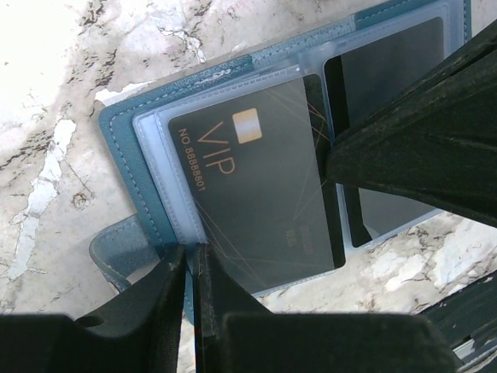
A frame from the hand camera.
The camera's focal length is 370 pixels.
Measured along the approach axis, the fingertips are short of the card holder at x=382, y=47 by 53 mm.
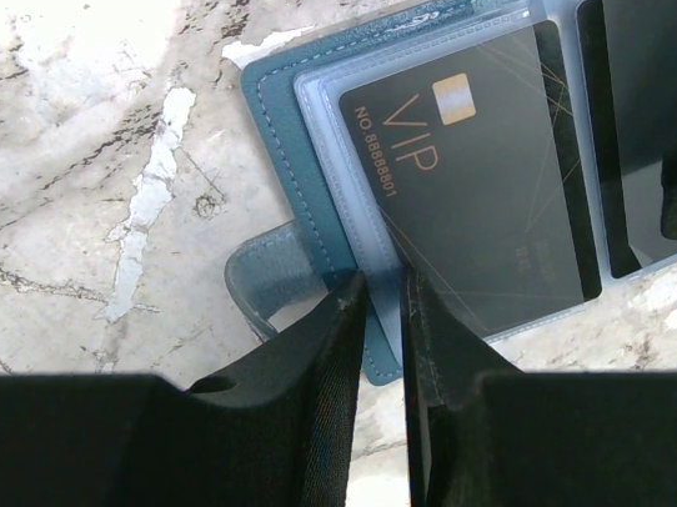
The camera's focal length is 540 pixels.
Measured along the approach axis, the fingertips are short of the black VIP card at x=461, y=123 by 27 mm.
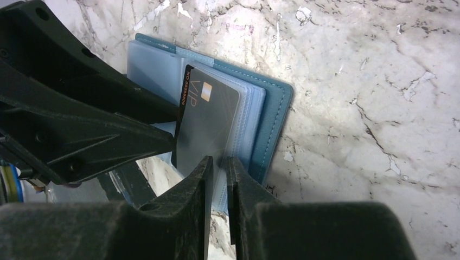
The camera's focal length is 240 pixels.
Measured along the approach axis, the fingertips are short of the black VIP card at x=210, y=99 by 33 mm.
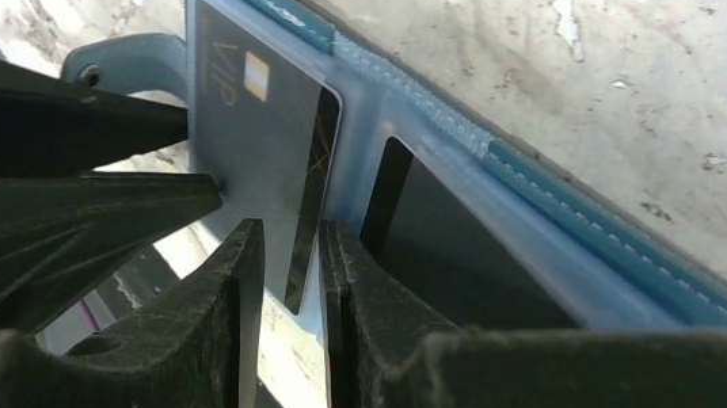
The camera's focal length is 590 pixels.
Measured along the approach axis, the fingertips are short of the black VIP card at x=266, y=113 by 24 mm.
